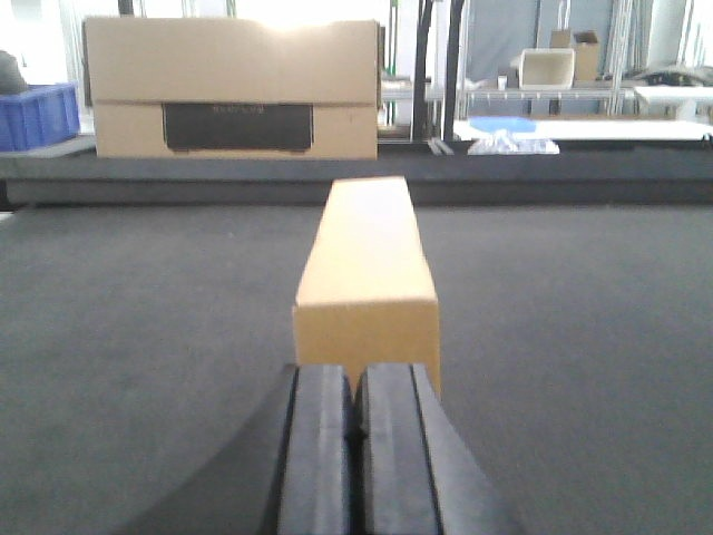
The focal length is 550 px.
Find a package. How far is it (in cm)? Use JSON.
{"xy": [364, 309], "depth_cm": 20.3}
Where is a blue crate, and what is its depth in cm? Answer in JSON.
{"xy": [38, 117], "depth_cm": 160.6}
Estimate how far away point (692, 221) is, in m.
0.830
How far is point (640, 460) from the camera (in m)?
0.342
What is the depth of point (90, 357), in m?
0.463
